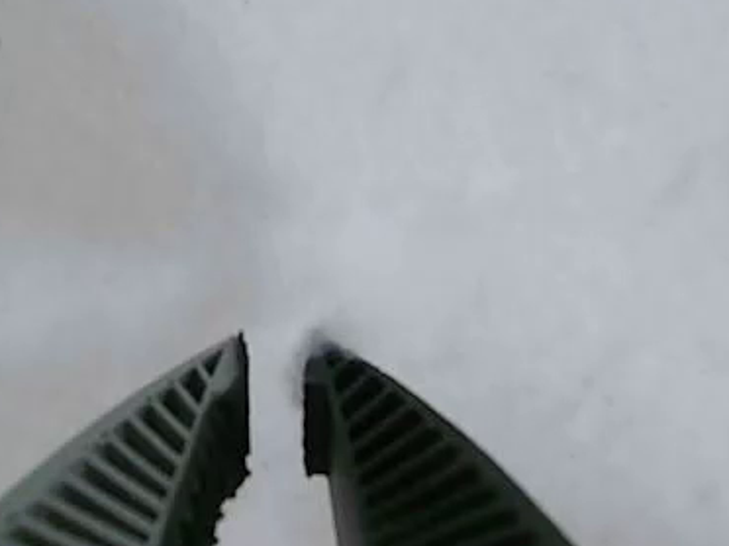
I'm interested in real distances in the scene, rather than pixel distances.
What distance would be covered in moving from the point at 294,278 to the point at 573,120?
0.05m

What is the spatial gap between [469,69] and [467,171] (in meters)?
0.02

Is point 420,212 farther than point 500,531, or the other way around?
point 420,212

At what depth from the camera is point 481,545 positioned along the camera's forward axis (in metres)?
0.09

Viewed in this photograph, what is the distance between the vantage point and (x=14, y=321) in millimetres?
145

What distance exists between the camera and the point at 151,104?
14.0 centimetres

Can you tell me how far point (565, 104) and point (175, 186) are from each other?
0.07 m

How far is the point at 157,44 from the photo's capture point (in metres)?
0.14

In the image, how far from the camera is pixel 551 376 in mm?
157

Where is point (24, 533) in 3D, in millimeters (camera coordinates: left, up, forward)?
(35, -27, 91)

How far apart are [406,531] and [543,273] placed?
6.7 centimetres

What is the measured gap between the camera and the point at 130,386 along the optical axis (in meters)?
0.15

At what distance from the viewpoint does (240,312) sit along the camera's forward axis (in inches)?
5.85

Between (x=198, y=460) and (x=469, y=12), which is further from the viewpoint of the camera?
(x=469, y=12)

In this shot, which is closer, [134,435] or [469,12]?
[134,435]

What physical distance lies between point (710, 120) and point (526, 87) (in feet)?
0.10

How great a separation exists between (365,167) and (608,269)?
4.5cm

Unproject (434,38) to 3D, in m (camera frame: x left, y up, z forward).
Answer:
(-0.011, 0.038, 0.143)

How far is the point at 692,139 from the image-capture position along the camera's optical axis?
0.15m

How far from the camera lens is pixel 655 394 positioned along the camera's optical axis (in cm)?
15.9

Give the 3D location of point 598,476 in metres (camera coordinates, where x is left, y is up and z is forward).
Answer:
(-0.040, -0.035, 0.161)
